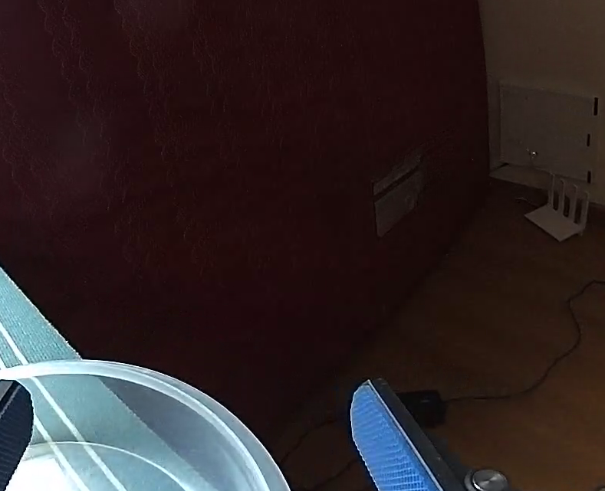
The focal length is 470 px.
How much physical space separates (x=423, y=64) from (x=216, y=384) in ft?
3.191

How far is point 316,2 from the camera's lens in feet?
2.730

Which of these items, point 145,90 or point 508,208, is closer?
point 145,90

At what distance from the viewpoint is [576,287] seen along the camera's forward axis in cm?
133.8

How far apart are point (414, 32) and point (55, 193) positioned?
1.007m

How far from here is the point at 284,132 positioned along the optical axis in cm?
82.4

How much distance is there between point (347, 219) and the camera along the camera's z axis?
1022 mm

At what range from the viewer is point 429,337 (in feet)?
4.023

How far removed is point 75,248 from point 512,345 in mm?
1092

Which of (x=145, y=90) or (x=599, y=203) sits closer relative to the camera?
(x=145, y=90)

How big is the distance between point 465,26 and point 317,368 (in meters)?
1.195

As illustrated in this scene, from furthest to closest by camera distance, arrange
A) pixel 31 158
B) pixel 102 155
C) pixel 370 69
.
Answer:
pixel 370 69, pixel 102 155, pixel 31 158

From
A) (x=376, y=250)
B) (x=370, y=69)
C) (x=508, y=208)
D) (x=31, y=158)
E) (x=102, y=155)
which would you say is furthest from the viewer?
(x=508, y=208)

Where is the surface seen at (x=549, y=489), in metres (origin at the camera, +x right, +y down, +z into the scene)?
(0.548, 0.489, 0.800)

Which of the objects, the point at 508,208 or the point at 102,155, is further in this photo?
the point at 508,208

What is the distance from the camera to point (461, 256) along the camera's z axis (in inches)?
60.79

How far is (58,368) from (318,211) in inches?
29.55

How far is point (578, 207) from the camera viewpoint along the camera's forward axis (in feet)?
5.331

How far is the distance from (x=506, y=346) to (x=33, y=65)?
1213mm

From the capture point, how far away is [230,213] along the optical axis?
76.0cm

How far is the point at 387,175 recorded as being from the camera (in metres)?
1.126

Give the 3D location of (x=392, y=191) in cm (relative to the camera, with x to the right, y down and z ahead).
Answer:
(22.8, -13.1, 116.1)

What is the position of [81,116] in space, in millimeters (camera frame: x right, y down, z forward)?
(-271, -166, 533)
